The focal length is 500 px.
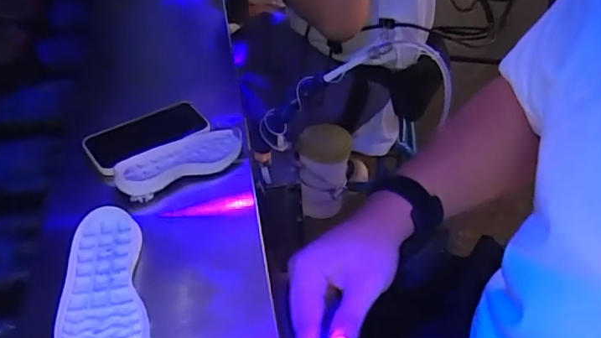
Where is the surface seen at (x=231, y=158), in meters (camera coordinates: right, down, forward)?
(-0.087, -0.013, 0.638)

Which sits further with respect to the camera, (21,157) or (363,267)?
(21,157)

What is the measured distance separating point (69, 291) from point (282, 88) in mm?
514

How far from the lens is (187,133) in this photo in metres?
0.677

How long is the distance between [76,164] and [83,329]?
26.2cm

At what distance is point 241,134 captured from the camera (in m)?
0.648

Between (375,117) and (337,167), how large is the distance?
240 millimetres

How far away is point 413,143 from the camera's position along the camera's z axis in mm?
1030

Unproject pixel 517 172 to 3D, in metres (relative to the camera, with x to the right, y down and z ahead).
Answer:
(0.218, 0.003, 0.489)

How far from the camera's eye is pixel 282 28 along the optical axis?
1063 mm

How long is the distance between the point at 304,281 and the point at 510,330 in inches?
6.37

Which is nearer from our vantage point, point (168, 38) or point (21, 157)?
point (21, 157)

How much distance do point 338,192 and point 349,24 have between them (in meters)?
0.243

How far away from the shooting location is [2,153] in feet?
2.344

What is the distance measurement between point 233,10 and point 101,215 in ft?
2.795

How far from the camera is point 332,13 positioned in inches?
26.59

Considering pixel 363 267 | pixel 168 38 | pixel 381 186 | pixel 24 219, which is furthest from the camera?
pixel 168 38

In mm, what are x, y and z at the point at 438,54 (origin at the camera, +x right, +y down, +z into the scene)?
(159, -132, 564)

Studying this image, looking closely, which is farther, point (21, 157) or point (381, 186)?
point (21, 157)

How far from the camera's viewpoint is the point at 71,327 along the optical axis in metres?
0.482

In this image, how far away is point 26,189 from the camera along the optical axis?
0.681 meters

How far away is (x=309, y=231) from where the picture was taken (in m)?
0.782

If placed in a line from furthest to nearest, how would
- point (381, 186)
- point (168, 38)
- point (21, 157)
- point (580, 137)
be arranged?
1. point (168, 38)
2. point (21, 157)
3. point (381, 186)
4. point (580, 137)
